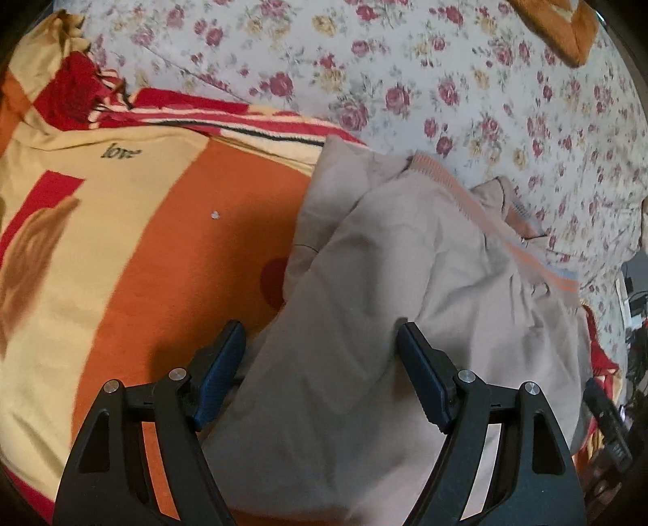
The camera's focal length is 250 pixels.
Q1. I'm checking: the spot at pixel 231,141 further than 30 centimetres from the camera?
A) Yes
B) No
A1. B) No

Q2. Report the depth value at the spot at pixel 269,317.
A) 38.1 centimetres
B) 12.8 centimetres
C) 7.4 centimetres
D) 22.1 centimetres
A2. B) 12.8 centimetres

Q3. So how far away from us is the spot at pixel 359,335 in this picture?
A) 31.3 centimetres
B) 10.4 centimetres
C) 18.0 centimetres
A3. B) 10.4 centimetres

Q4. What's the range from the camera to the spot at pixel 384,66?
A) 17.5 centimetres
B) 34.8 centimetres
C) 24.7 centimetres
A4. A) 17.5 centimetres

